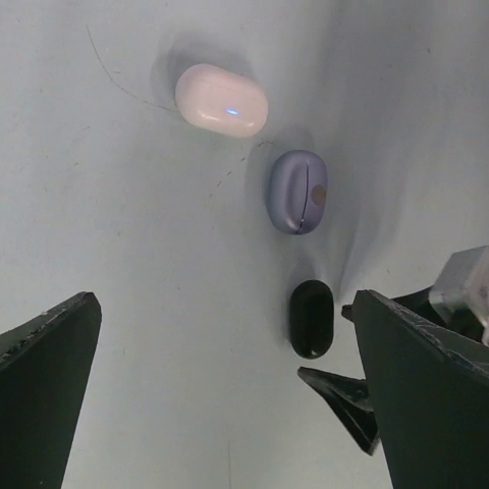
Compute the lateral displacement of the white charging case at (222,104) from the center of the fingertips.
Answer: 0.003 meters left
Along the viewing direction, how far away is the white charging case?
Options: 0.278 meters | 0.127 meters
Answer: 0.278 meters
